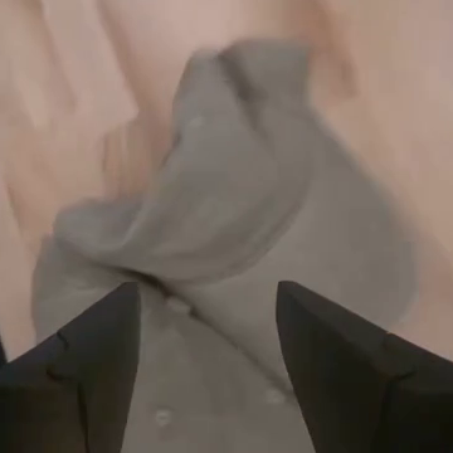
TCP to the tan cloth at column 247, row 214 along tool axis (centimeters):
11.0
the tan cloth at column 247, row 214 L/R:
right
